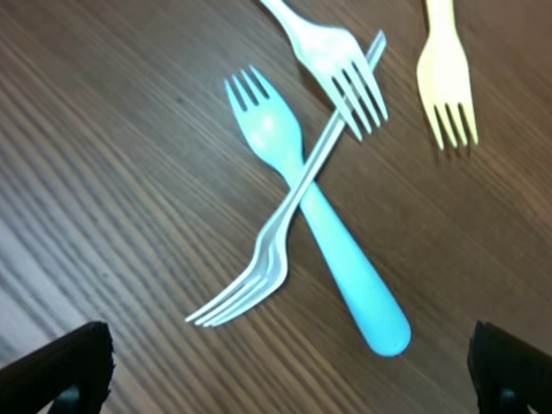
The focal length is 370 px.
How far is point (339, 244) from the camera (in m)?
0.181
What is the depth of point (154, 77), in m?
0.191
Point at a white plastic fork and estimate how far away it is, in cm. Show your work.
Location: (327, 47)
Endpoints: (310, 70), (354, 38)
Span in pixels = sqrt((354 - 310)^2 + (70 - 38)^2) = 54 px
Actual span ≈ 2.7 cm
Distance from the camera = focal length * actual span / span in pixels = 370 * 2.7 / 54 = 18.5 cm
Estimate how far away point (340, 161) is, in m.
0.187
